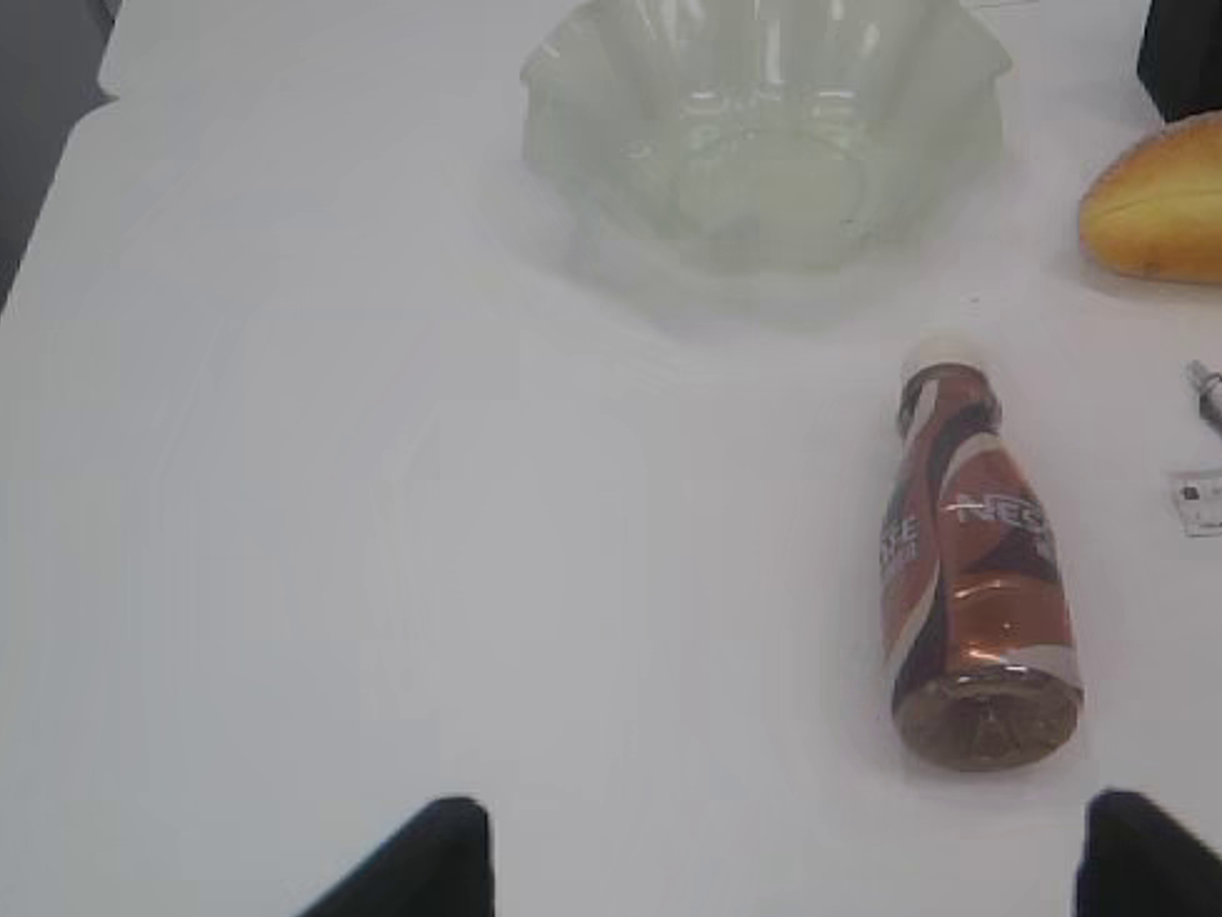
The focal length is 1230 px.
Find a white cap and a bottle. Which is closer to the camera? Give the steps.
White cap: pixel (945, 343), depth ≈ 46.0 cm
Bottle: pixel (973, 598), depth ≈ 36.1 cm
Comparison: 36.1 < 46.0
Answer: bottle
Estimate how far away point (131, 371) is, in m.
0.523
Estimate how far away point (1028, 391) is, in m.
0.493
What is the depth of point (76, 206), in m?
0.598
